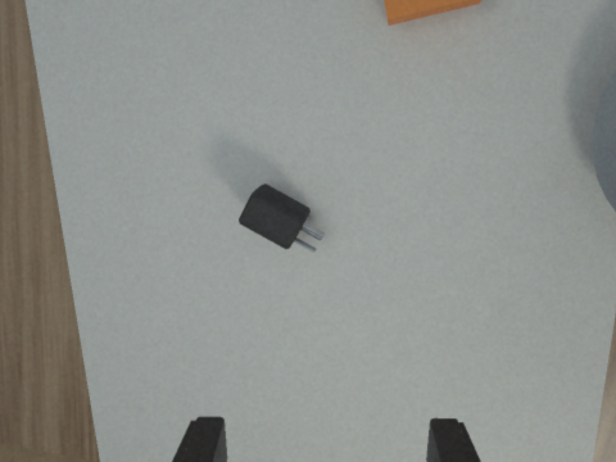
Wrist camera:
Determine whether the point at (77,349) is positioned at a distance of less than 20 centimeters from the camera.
no
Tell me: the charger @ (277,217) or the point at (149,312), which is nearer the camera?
charger @ (277,217)
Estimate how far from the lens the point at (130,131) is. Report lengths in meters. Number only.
0.378
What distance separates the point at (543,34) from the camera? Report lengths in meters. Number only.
0.317
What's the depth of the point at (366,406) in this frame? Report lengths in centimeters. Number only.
41.1
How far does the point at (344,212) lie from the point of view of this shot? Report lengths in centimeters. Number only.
36.9
